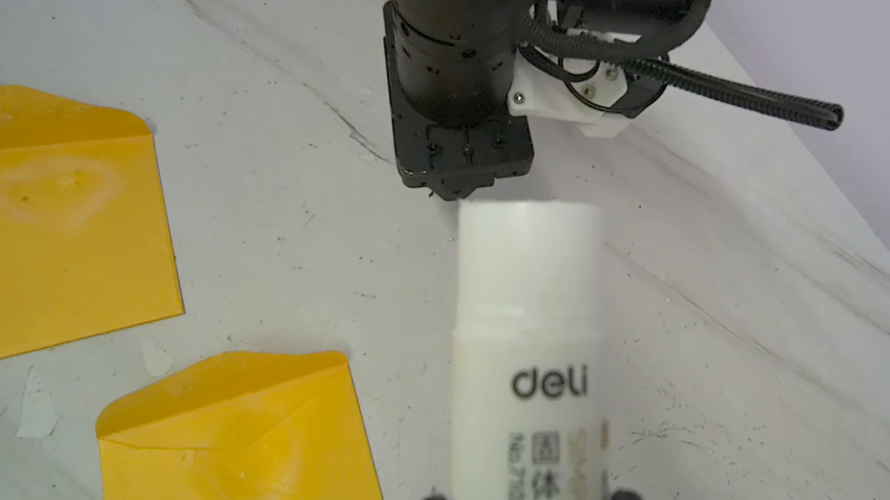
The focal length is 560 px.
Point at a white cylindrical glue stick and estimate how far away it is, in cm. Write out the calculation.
Position in the image: (526, 361)
Edge pixels: (451, 460), (601, 460)
Size in pixels = 601 - 451 = 150 px
Actual size: about 2.1 cm
Distance = focal length * actual size / size in pixels = 560 * 2.1 / 150 = 7.8 cm
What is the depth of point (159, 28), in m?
0.376
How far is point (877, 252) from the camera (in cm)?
54.1
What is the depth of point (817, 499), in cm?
37.4
